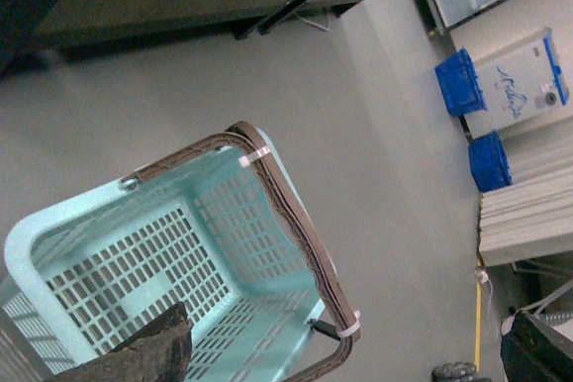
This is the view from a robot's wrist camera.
(1) How far off is the handle located at column 242, row 136 from the hand's fingertips in centimetres? A rough figure will do. Answer in JSON.
Solution: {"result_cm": 32}
